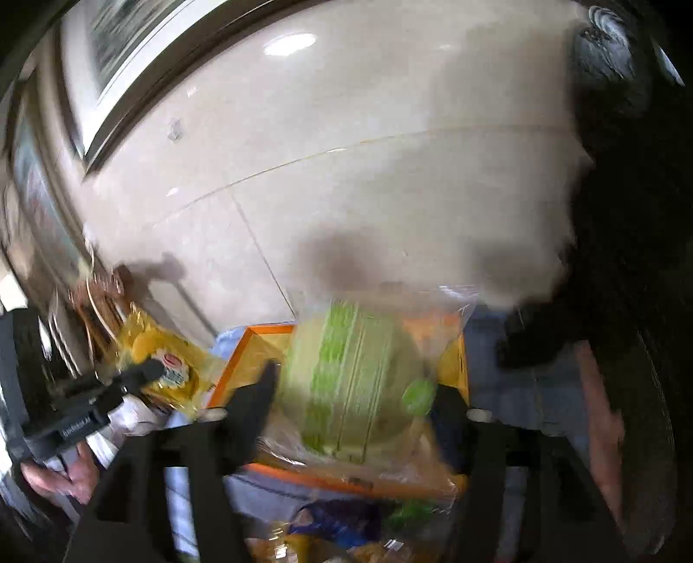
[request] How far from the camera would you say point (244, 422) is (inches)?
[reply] Point (244, 422) sits about 3.0 inches away.
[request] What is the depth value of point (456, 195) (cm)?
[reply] About 29.1 centimetres from the camera.
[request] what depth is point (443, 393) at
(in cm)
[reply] Point (443, 393) sits about 9.5 centimetres away.
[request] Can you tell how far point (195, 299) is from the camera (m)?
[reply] Roughly 0.573 metres from the viewpoint.
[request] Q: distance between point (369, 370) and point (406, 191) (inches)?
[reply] Looks like 10.5 inches.
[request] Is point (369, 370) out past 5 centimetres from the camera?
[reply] yep
